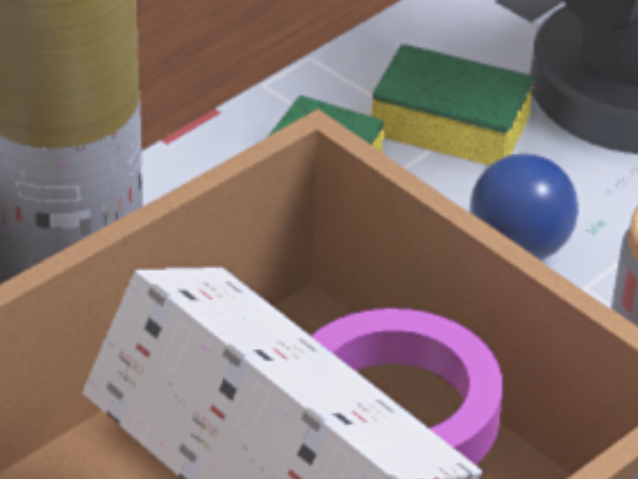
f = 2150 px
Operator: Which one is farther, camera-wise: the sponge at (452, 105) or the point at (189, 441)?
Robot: the sponge at (452, 105)
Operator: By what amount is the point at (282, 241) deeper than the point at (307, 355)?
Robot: 0.207 meters
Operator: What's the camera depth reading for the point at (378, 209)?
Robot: 1.208 meters
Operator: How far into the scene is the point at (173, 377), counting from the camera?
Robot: 1.034 meters
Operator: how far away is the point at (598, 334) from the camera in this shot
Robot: 1.109 meters
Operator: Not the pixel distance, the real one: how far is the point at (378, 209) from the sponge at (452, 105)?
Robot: 0.189 meters
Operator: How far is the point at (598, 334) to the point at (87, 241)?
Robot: 0.272 meters
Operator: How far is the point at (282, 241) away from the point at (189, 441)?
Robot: 0.245 meters
